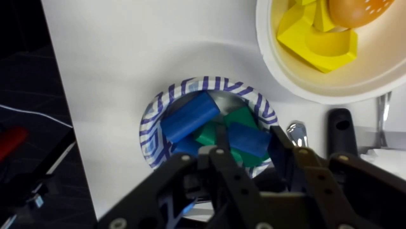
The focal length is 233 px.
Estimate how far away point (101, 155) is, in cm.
30.4
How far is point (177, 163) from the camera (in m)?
0.114
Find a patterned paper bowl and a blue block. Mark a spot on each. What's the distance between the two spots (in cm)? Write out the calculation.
Patterned paper bowl: pixel (147, 140), depth: about 21.1 cm
Blue block: pixel (249, 140), depth: about 17.1 cm
Offset across the image: about 8.5 cm
Depth offset = 21.1 - 17.1 = 4.0 cm
Straight-line distance = sqrt(offset across the image^2 + depth offset^2) = sqrt(8.5^2 + 4.0^2) = 9.4 cm
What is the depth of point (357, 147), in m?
0.294
